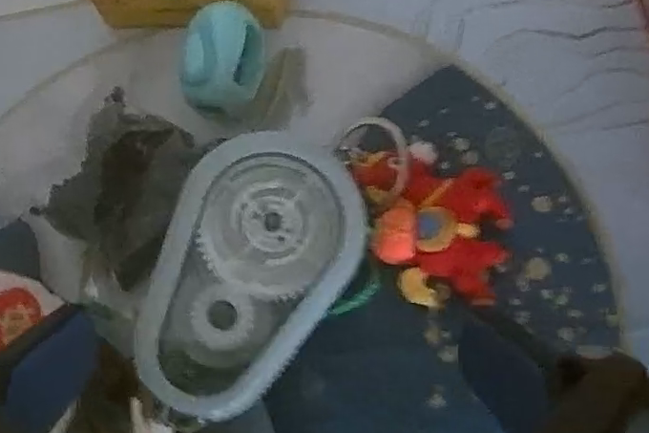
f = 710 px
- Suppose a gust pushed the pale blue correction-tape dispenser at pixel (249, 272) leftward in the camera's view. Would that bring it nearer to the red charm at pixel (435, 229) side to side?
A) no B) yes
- A) no
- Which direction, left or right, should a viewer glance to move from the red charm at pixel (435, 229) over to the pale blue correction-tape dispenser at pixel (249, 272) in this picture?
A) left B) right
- A) left
